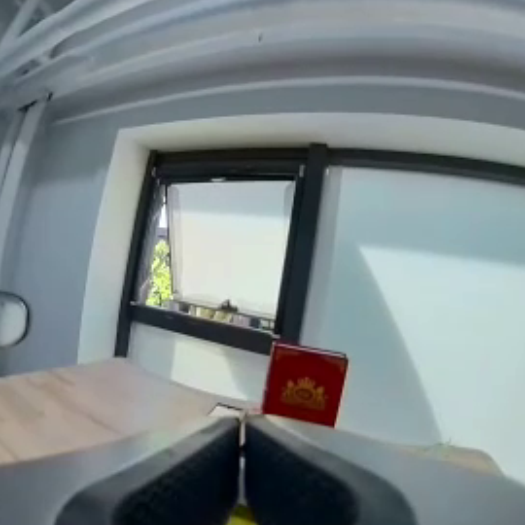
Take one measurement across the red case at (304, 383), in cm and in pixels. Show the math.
Physical span ≈ 16.9 cm
Edge pixels: (266, 376), (341, 391)
Span in pixels = √((341 − 266)² + (391 − 376)²) = 76 px
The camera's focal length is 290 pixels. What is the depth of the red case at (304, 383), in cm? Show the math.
Depth = focal length × physical span / span in pixels = 290 × 16.9 / 76 = 64.5 cm
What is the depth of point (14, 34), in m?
1.169
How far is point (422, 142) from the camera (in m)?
0.993
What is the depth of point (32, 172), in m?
1.605
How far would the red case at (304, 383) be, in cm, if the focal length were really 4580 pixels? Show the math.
Depth = focal length × physical span / span in pixels = 4580 × 16.9 / 76 = 1018.4 cm
